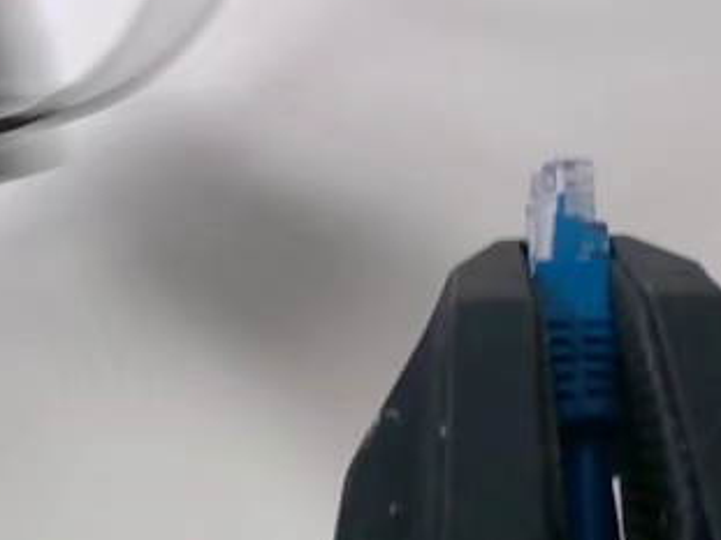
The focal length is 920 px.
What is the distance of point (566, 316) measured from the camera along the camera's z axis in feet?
0.273

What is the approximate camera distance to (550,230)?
0.093m

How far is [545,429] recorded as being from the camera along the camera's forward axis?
0.215 feet

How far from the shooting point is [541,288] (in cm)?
8.5

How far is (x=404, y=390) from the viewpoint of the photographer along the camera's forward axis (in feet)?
0.241

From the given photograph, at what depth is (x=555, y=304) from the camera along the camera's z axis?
0.276 feet

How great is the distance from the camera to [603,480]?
7.5 centimetres

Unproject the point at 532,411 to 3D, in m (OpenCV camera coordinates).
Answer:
(0.013, 0.010, 0.067)

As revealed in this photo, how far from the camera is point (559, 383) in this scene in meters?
0.080

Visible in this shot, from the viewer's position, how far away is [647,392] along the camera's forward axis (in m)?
0.070
